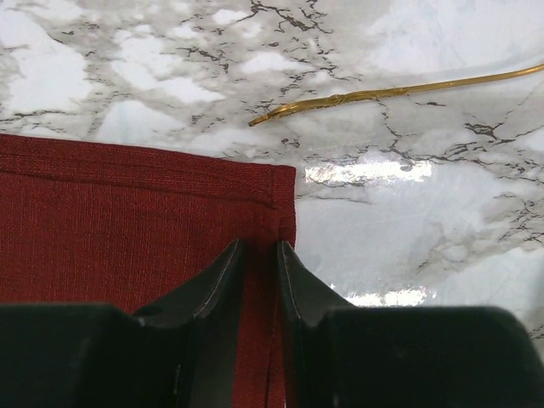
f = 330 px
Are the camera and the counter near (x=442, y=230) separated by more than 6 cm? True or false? True.
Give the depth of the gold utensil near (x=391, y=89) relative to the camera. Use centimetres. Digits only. 14.9
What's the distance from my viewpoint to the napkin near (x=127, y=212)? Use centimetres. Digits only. 15.0
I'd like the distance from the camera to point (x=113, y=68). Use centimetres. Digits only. 14.4
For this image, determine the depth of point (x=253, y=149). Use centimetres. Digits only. 15.0
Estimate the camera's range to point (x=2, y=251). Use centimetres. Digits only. 15.1
